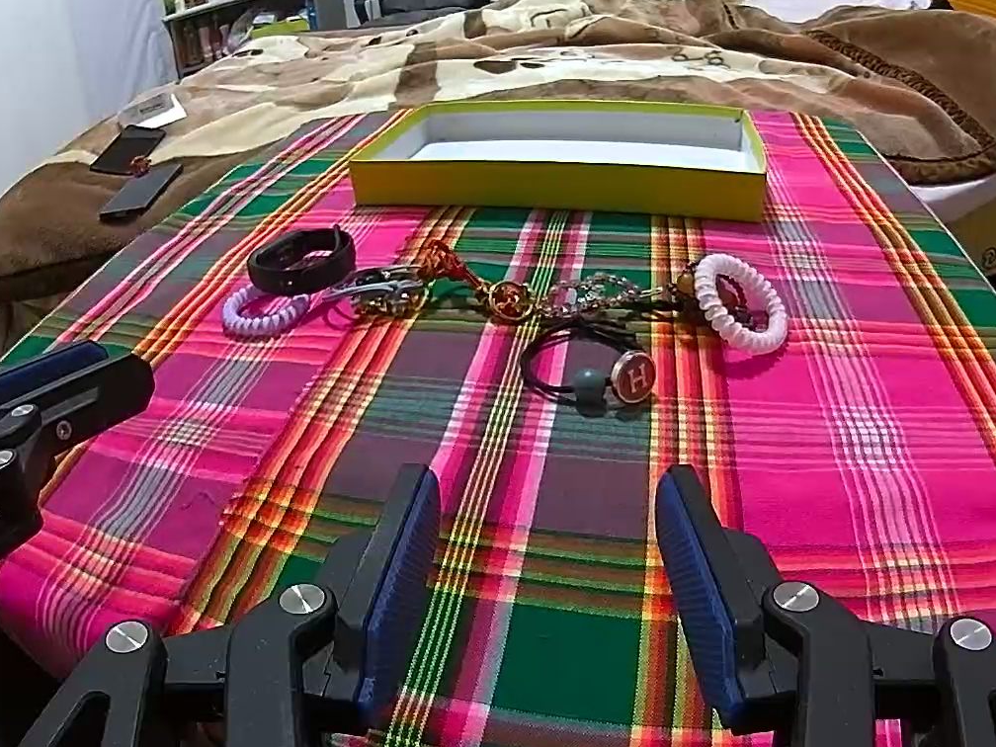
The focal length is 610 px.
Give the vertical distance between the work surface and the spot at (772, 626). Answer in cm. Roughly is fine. Its height is 9 cm.
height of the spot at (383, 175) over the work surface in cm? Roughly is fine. Its height is 2 cm.
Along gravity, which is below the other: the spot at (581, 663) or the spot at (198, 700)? The spot at (581, 663) is lower.
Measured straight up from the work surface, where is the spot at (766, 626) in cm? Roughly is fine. Its height is 9 cm.
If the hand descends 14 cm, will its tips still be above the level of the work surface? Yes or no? No
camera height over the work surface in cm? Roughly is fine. It's 16 cm up.
